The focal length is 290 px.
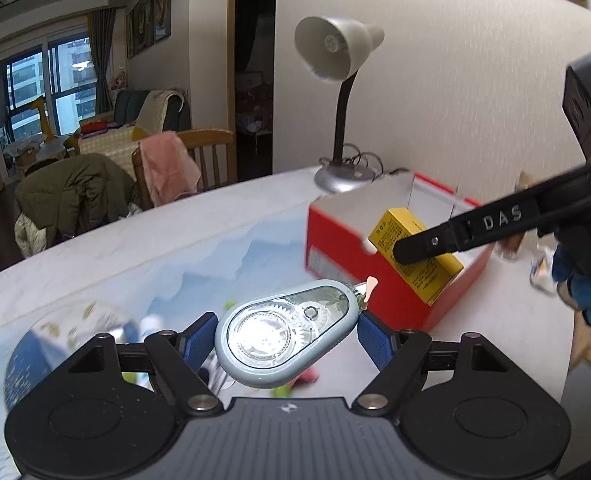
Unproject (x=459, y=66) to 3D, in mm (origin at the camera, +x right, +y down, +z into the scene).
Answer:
(417, -442, 552)

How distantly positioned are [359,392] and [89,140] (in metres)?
2.652

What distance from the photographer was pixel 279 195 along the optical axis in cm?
64.4

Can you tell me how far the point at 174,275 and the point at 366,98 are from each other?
2.490 ft

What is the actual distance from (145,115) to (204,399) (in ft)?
8.019

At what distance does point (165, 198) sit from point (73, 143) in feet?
9.340

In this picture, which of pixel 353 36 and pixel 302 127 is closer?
pixel 353 36

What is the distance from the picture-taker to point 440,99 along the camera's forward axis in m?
0.635

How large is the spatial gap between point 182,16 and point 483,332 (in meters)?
2.359

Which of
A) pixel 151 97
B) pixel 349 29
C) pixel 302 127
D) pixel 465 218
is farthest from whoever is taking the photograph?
pixel 151 97

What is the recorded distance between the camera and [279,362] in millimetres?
117

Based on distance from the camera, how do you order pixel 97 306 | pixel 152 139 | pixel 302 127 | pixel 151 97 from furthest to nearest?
1. pixel 151 97
2. pixel 302 127
3. pixel 152 139
4. pixel 97 306

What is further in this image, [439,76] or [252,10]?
[252,10]

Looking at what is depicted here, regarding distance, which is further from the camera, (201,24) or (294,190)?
(201,24)

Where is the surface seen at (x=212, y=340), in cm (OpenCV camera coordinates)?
(-3.8, 4.7, 12.6)

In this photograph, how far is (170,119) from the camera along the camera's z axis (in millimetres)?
1776

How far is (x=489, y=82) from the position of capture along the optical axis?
1.673ft

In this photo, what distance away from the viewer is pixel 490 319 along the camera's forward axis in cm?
35.2

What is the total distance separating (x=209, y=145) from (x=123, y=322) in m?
0.952

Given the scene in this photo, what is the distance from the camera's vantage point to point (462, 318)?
1.168ft

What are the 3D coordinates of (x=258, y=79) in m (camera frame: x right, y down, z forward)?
(-0.628, -2.786, 4.467)

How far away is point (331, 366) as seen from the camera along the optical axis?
0.986ft

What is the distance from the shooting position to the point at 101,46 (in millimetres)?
2821
